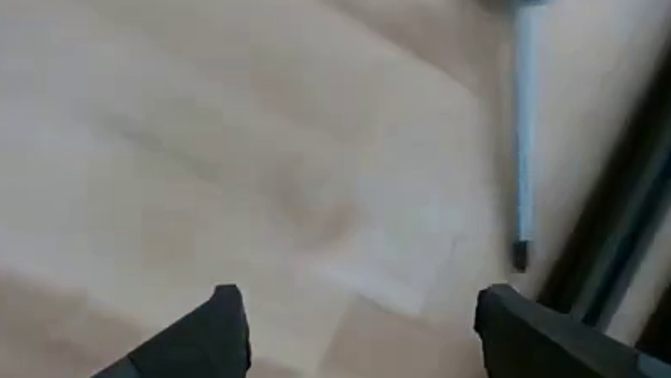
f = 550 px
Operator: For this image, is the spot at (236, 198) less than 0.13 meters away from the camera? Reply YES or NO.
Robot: NO
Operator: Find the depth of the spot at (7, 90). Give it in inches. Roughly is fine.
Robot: about 7 inches
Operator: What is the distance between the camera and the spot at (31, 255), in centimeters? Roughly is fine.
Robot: about 18 centimeters
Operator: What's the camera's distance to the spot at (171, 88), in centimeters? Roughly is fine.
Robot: about 19 centimeters
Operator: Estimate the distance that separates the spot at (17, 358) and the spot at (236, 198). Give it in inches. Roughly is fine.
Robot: about 4 inches
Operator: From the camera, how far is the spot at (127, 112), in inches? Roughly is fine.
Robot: about 7 inches
